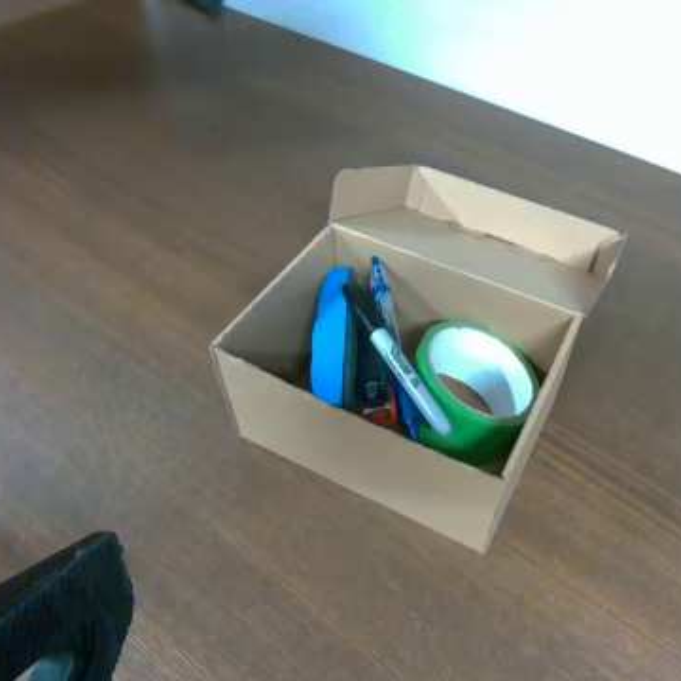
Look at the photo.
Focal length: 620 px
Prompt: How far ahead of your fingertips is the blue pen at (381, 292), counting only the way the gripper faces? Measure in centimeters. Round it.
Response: 33 cm

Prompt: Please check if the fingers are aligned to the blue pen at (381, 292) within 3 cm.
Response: no

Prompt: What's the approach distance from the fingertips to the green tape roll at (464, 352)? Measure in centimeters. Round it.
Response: 33 cm

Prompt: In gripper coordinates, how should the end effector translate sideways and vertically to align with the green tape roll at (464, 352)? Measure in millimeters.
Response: 24 mm to the right; 121 mm down

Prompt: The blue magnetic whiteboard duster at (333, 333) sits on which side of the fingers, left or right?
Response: left

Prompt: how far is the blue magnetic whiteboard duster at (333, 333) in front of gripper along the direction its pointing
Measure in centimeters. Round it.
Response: 30 cm

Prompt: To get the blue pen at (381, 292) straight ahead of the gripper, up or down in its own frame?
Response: down

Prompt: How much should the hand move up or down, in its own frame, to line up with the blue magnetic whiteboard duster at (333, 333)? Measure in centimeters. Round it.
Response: 9 cm down

